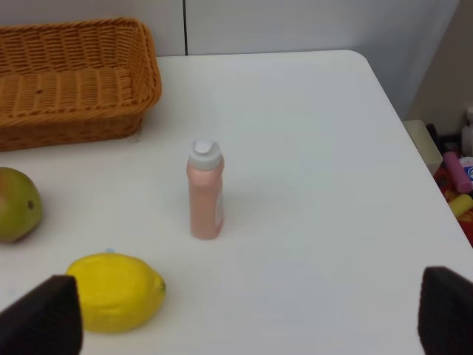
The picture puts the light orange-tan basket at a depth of 60.7 cm.
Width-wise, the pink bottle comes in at 3.1 cm.
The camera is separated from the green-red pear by 41.0 cm.
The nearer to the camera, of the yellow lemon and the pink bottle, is the yellow lemon.
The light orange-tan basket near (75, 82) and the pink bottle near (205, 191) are 31.0 cm apart.
